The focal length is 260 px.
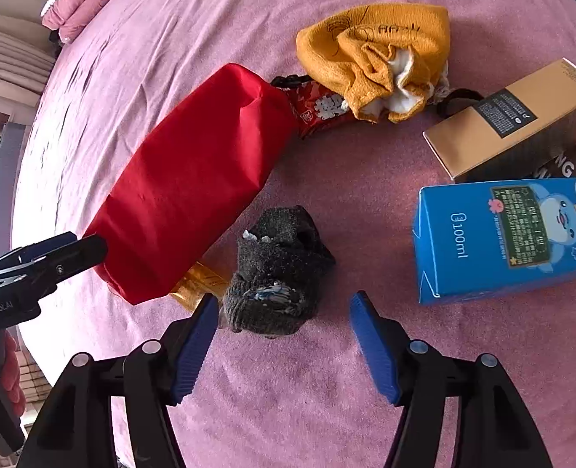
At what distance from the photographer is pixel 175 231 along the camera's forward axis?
162 mm

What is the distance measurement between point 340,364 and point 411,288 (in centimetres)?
6.7

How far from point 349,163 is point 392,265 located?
0.232 feet

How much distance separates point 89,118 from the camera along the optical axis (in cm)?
33.6

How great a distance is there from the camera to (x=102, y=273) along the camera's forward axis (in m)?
0.165

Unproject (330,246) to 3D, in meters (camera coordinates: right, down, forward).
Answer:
(0.027, 0.008, 0.162)

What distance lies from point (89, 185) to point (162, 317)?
0.244 meters

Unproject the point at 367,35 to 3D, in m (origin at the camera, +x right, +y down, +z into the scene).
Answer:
(0.046, -0.111, 0.109)

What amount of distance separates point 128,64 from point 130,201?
1.065 feet

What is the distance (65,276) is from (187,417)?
0.195 m

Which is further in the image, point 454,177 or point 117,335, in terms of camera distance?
point 117,335

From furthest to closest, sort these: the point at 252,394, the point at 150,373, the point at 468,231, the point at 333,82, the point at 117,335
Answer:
the point at 117,335 > the point at 252,394 > the point at 333,82 > the point at 468,231 > the point at 150,373

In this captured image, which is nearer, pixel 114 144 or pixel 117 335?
pixel 117 335

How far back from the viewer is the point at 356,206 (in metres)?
0.158

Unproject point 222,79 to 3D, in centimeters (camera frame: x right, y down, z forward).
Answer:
(-4.6, -10.9, 15.5)

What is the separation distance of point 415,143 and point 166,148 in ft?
0.556

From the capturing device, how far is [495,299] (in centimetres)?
11.7

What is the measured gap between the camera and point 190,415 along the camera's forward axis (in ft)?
0.666

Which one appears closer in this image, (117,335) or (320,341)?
(320,341)

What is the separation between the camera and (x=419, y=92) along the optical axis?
0.096m

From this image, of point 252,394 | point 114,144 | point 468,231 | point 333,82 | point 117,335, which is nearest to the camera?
point 468,231

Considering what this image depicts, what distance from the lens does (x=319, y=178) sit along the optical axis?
0.169 meters

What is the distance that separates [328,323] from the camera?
0.159 metres
